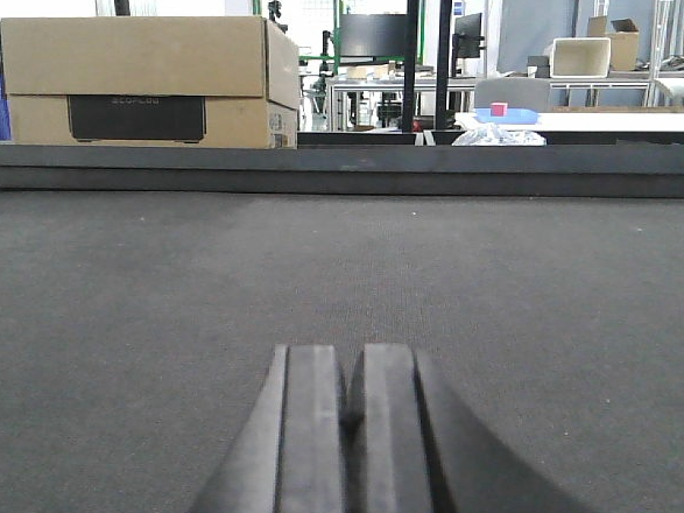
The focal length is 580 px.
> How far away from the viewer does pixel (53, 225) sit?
82.5 cm.
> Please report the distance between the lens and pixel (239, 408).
40.8 cm.
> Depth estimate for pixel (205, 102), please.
97.3 cm.
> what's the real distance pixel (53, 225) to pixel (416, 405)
84.4 cm.
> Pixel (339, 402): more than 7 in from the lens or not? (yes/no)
No.
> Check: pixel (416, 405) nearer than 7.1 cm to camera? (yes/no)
No.
